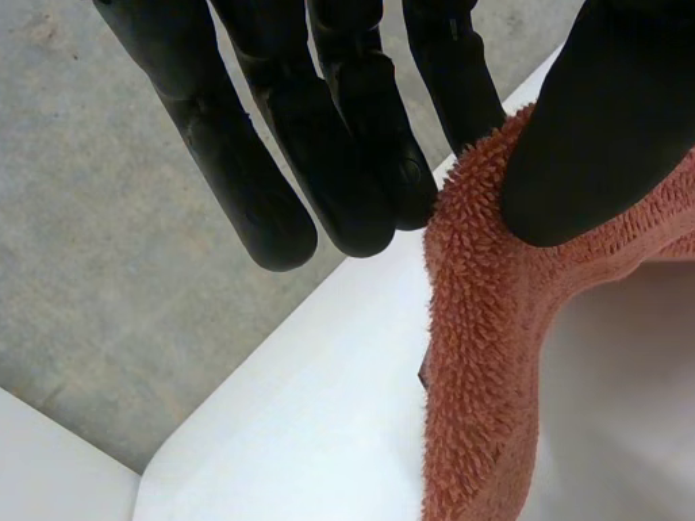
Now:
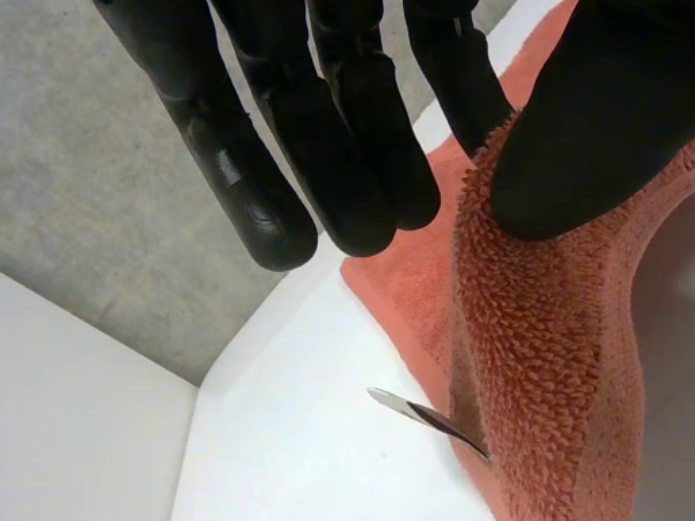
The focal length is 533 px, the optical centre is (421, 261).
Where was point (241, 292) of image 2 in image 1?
[193, 380]
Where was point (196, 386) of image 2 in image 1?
[139, 473]
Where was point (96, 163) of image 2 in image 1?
[65, 251]
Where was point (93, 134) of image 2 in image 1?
[67, 225]
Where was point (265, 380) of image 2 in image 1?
[220, 482]
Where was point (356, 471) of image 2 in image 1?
out of view
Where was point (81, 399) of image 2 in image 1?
[25, 494]
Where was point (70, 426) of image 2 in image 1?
out of view
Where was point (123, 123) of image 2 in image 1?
[98, 217]
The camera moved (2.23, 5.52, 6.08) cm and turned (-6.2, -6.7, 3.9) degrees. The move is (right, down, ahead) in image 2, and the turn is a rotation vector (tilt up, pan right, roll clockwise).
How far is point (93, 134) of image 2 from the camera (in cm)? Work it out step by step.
Match in image 1: (67, 225)
Lens distortion: small
Corrected for the turn = (67, 225) rotated by (6.2, 6.7, -3.9) degrees = (144, 192)
Shift in y = 192 - 134 = 58 px
Pixels from centre = 192 - 261 = -69 px
Depth = (focal length × move down - pixels from centre × move ahead) / shift = (533 × 5.52 - (-69) × 6.08) / 58 = (2942.16 - (-419.52)) / 58 = 3361.68 / 58 = 58.0 cm
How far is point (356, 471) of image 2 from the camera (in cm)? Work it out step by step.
Match in image 1: out of view, so can't triangulate
Depth by eye ≈ 26.2 cm
